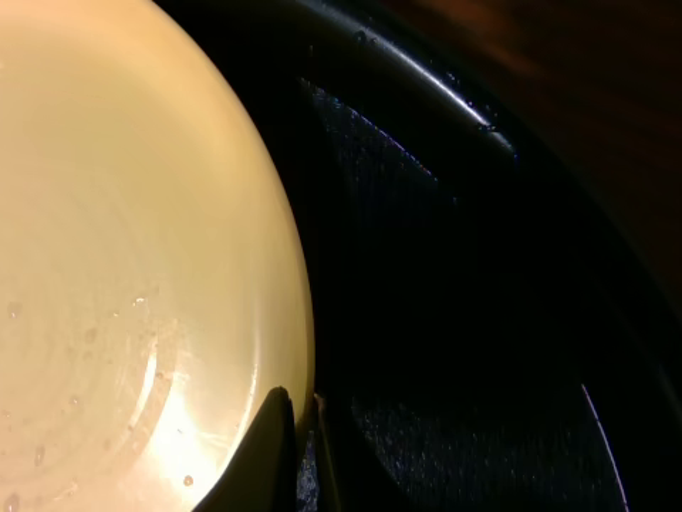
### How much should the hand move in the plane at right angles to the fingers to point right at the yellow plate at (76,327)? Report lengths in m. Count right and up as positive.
[-0.056, 0.005]

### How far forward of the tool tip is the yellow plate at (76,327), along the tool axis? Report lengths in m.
0.028

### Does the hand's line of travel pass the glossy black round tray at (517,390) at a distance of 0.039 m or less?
no

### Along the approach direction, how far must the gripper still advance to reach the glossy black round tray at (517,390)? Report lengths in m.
0.013

